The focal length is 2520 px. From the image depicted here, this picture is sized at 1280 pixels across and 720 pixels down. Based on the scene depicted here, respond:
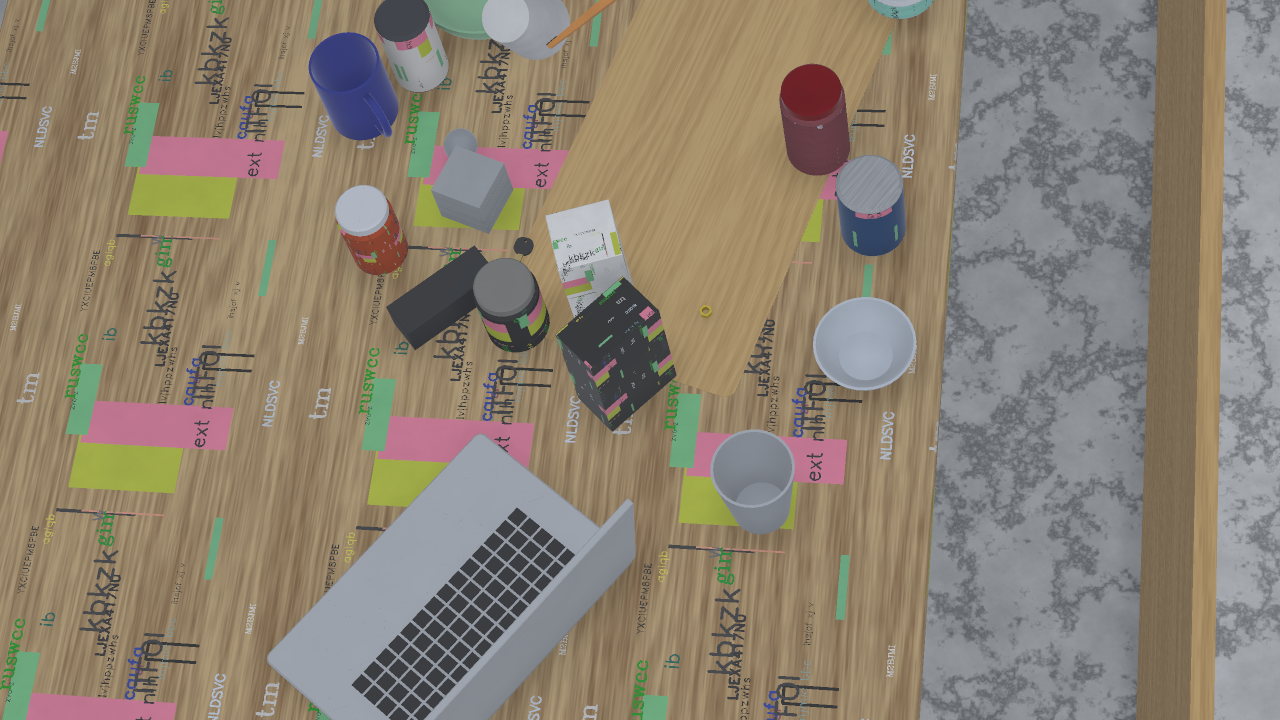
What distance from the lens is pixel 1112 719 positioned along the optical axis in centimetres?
326.1

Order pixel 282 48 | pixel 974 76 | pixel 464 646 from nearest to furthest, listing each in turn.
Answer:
pixel 464 646, pixel 282 48, pixel 974 76

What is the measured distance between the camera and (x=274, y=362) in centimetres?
289.5

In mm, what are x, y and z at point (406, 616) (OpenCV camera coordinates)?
(-253, 277, 2730)

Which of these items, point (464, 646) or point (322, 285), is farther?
point (322, 285)

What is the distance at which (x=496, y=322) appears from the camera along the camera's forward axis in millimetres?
2787

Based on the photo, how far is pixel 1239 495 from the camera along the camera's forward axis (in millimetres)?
3367

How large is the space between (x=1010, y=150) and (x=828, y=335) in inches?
36.73

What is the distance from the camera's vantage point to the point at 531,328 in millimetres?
2816

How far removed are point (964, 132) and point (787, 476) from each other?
3.631 ft

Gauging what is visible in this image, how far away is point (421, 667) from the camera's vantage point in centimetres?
270.2

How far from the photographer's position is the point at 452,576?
107.93 inches

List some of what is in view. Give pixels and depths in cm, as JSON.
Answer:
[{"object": "box", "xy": [617, 353], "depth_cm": 267.2}, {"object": "laptop", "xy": [456, 597], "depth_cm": 273.1}]

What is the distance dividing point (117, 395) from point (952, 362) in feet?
3.924

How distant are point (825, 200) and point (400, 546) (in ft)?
2.054

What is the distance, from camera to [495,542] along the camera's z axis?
2.752m

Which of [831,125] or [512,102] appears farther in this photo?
[512,102]

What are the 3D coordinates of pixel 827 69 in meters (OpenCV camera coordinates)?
(0.208, -0.323, 2.805)
